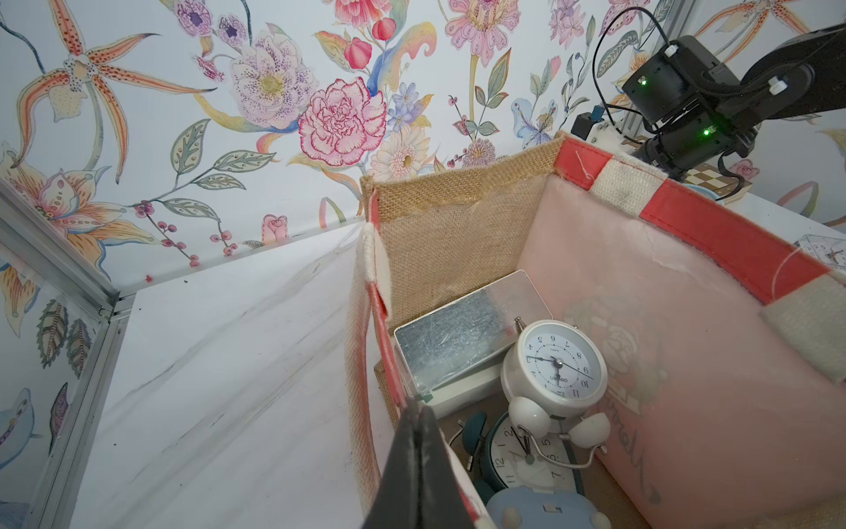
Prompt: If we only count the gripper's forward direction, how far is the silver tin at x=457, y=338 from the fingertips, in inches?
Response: 6.2 inches

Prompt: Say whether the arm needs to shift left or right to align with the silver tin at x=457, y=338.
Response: Right

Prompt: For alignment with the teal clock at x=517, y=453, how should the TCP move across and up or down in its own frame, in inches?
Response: 3.0 inches right / 5.8 inches down

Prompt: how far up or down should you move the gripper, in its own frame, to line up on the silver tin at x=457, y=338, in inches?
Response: 4.1 inches down

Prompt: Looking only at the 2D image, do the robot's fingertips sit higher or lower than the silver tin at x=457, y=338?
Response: Lower

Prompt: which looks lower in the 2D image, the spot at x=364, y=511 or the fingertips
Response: The spot at x=364, y=511

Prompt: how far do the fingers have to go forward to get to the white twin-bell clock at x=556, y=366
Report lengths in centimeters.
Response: 11.0 centimeters

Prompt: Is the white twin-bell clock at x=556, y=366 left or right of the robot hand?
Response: Right

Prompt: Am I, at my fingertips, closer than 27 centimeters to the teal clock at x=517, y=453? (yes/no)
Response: Yes

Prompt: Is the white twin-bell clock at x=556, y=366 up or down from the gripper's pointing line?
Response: Down

